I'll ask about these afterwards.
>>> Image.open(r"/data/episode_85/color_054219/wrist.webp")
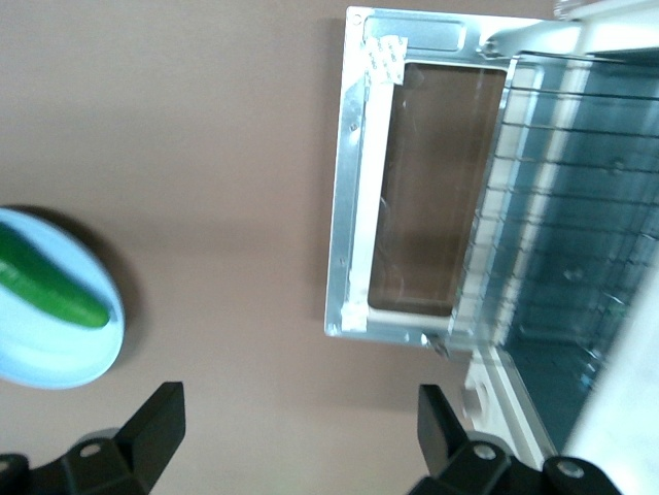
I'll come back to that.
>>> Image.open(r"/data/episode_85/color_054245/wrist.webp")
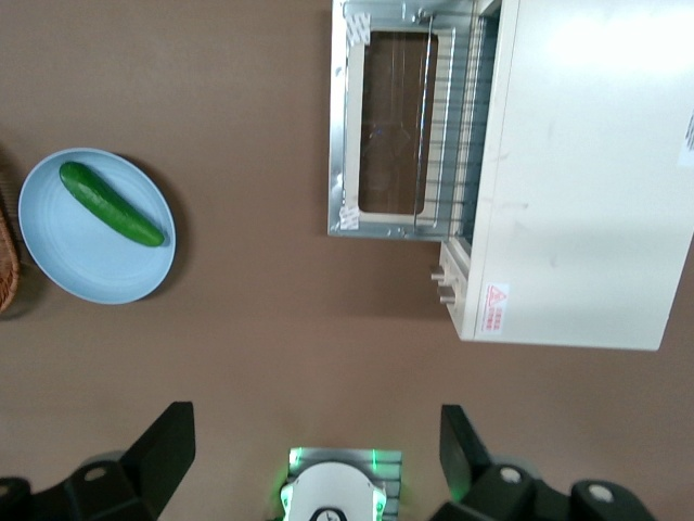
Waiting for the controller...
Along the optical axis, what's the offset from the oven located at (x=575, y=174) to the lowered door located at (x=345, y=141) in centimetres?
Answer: 16.8
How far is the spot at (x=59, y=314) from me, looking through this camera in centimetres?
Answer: 65.6
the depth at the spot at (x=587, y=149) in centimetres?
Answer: 36.3
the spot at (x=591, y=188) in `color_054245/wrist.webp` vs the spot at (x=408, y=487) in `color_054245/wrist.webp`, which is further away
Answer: spot at (x=408, y=487) in `color_054245/wrist.webp`
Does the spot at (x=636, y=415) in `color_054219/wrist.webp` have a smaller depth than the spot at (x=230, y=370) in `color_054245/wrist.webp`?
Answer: Yes
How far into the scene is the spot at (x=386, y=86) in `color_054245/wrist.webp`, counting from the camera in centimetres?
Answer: 55.2
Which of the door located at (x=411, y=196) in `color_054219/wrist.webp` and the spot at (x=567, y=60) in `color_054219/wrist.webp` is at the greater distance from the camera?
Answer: door located at (x=411, y=196) in `color_054219/wrist.webp`
